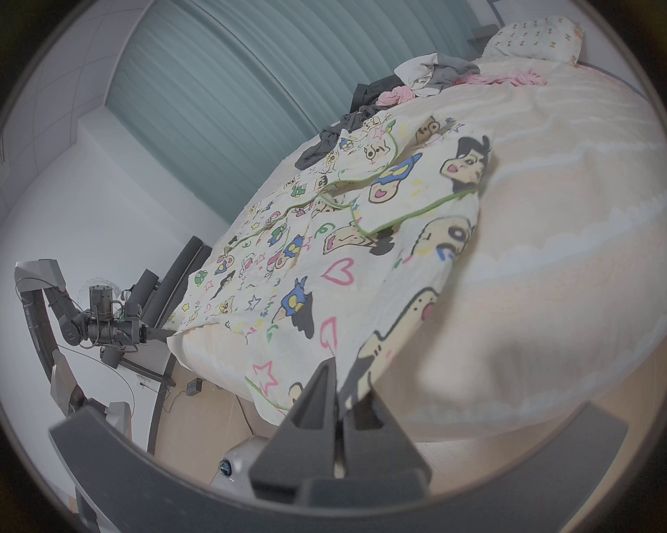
Input: From where the camera sits, does point (356, 323) lie nearer than point (324, 371)?
(1) Yes
(2) No
Output: 2
Input: Range to point (253, 347)?
(1) 25 cm
(2) 13 cm
Output: 2
Input: I'm wondering how far point (356, 323) is from point (253, 347).
(1) 2 cm
(2) 5 cm
(3) 9 cm
(4) 1 cm
Output: 3
Input: How far apart are point (487, 367) and point (281, 157) in real space, point to point?
(1) 192 cm
(2) 318 cm
Output: 1
Input: Let me know the depth of point (487, 367).
(1) 6 cm
(2) 2 cm
(3) 3 cm
Output: 1
Input: What's the depth to point (226, 176)?
(1) 170 cm
(2) 321 cm
Output: 1
Input: Which would the camera see as farther away: point (281, 157) or point (323, 354)?
(1) point (281, 157)
(2) point (323, 354)
Output: 1
